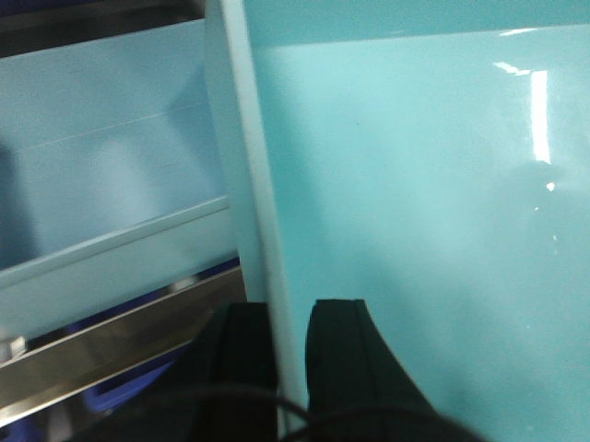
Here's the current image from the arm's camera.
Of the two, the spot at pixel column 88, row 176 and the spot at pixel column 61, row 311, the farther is the spot at pixel column 88, row 176.
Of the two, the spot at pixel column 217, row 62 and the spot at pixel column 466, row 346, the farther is the spot at pixel column 466, row 346.
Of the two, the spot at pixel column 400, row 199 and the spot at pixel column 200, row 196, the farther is the spot at pixel column 200, row 196.
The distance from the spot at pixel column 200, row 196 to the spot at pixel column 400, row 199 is 29.0 cm.
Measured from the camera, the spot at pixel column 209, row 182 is 47.1 cm away.
